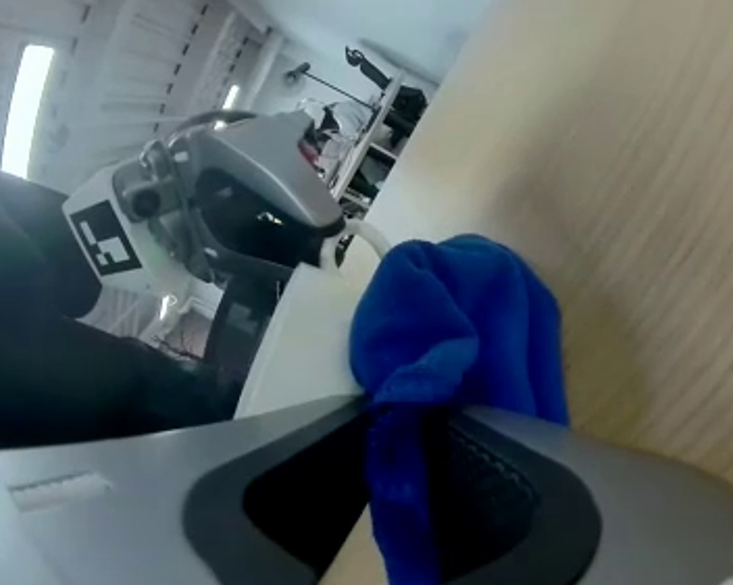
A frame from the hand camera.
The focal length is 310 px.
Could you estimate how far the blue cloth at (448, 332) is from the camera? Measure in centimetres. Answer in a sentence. The depth of the blue cloth at (448, 332) is 10.7 cm.
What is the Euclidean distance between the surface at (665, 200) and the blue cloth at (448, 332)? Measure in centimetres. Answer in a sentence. The surface at (665, 200) and the blue cloth at (448, 332) are 8.8 cm apart.
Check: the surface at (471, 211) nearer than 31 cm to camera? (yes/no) Yes
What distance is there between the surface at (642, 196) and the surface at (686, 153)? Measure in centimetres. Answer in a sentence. distance from the surface at (642, 196) to the surface at (686, 153) is roughly 2.2 cm
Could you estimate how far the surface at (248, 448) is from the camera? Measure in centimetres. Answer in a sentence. The depth of the surface at (248, 448) is 7.3 cm.
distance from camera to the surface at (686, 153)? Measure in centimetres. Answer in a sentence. Measured from the camera, the surface at (686, 153) is 6.8 cm away.
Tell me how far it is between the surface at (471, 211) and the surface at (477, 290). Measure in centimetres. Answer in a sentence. Between the surface at (471, 211) and the surface at (477, 290), the distance is 11.0 cm.
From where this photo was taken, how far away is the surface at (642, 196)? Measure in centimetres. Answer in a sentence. The distance from the camera to the surface at (642, 196) is 8.4 cm.
